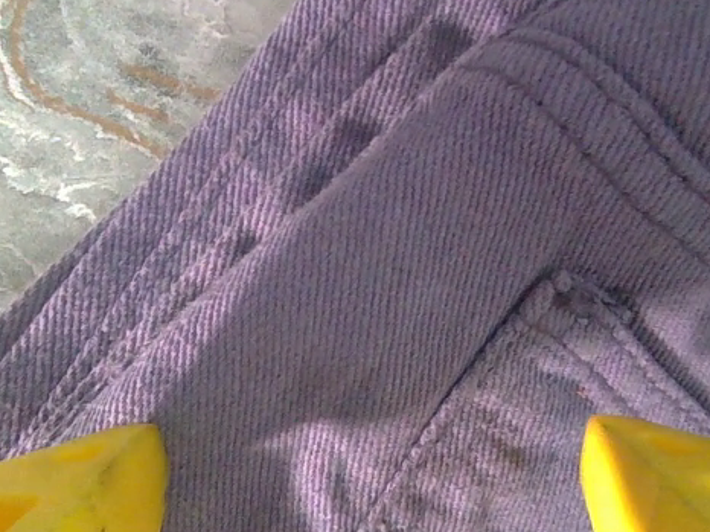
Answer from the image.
Operator: Range to the spot at pixel [310, 346]? Measure in mm. Answer in a sentence.
Robot: The z-distance from the camera to the spot at pixel [310, 346] is 97 millimeters.
Operator: Range to the spot at pixel [579, 301]? Measure in mm. Answer in a sentence.
Robot: The z-distance from the camera to the spot at pixel [579, 301] is 107 millimeters.
Operator: Range to the spot at pixel [143, 220]? Measure in mm. Answer in a sentence.
Robot: The z-distance from the camera to the spot at pixel [143, 220] is 105 millimeters.
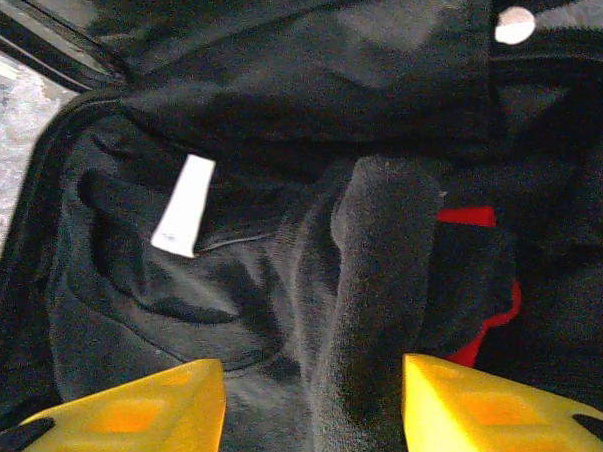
Operator: Range to the spot at pixel [596, 213]? Measure in mm. Answer in a sentence.
Robot: The z-distance from the camera to the spot at pixel [596, 213] is 130 millimeters.
Operator: Range to the spot at pixel [409, 16]? Measure in mm. Answer in a sentence.
Robot: The z-distance from the camera to the spot at pixel [409, 16] is 143 millimeters.
Operator: Range to the spot at pixel [69, 154]? Measure in mm. Answer in a sentence.
Robot: The z-distance from the camera to the spot at pixel [69, 154] is 296 millimeters.
